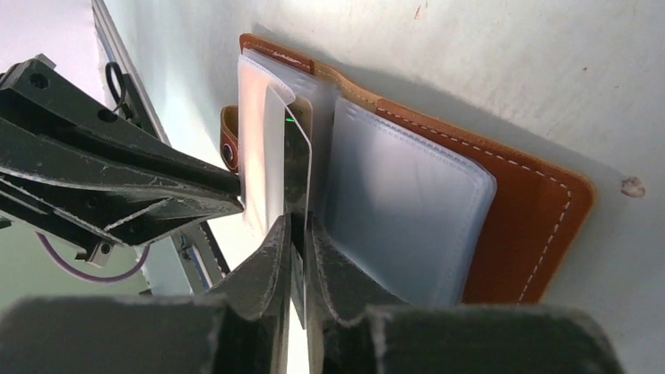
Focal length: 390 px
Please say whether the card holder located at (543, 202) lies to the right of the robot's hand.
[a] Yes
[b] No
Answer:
a
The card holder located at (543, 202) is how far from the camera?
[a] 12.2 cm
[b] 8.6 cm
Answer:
b
